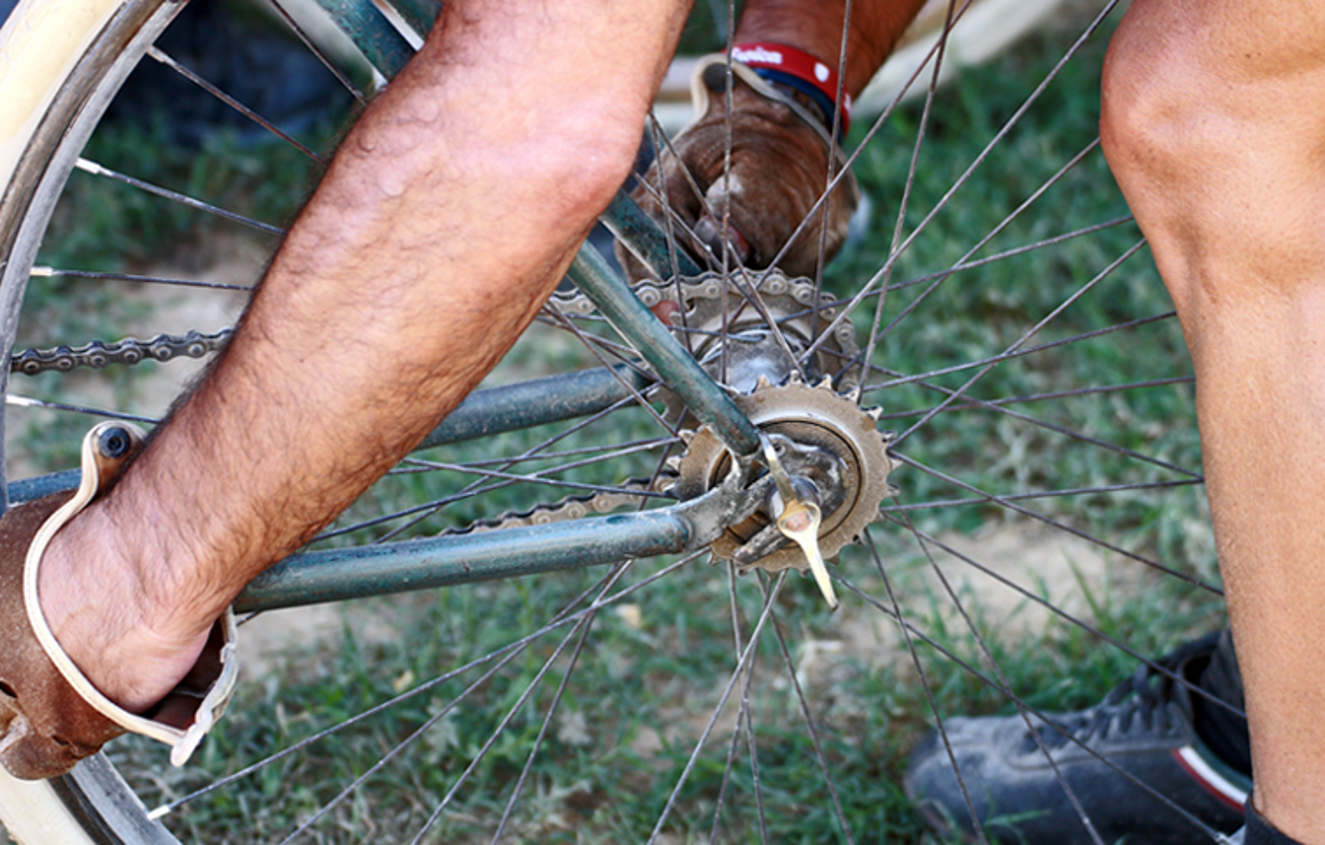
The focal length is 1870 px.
the rusty metal part near (810, 437) span across: 0.073 m
the red wristband measured length: 0.058 m
the rusty metal part near (810, 437) z-depth: 0.727 m
